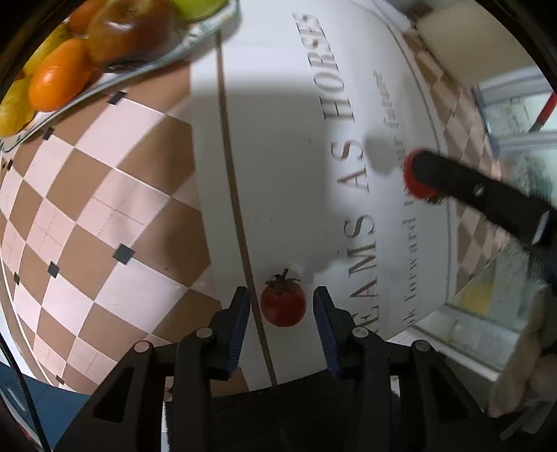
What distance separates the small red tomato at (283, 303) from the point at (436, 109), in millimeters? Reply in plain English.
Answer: Straight-line distance, the small red tomato at (283, 303) to the point at (436, 109): 291 mm.
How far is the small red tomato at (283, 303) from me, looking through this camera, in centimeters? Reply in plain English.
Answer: The small red tomato at (283, 303) lies at roughly 12.3 cm from the camera.
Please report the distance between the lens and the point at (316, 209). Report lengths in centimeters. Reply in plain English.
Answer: The point at (316, 209) appears at a camera distance of 14.9 cm.
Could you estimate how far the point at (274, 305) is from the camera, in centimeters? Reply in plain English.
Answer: The distance from the camera to the point at (274, 305) is 12.3 cm.
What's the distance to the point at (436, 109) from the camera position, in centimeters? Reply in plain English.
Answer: The range from the camera to the point at (436, 109) is 18.2 cm.
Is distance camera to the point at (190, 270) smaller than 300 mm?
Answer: Yes.
